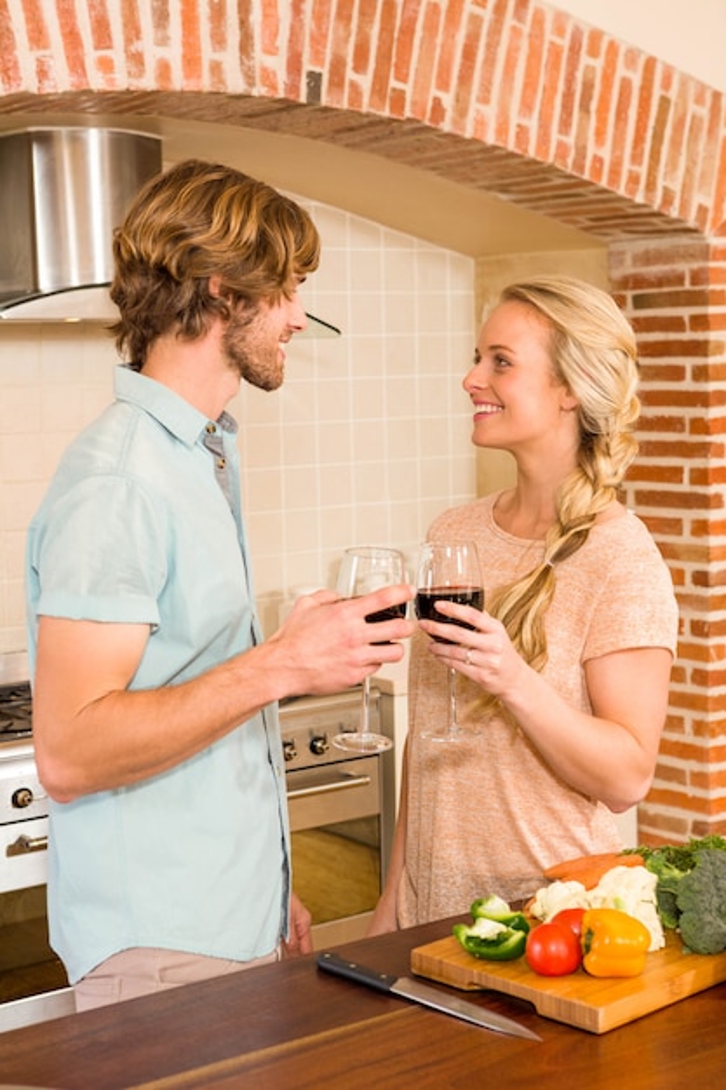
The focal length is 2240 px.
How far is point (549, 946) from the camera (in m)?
2.641
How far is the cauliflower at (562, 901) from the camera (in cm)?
277.8
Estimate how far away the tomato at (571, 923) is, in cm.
269.0
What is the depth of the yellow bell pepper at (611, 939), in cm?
262.3
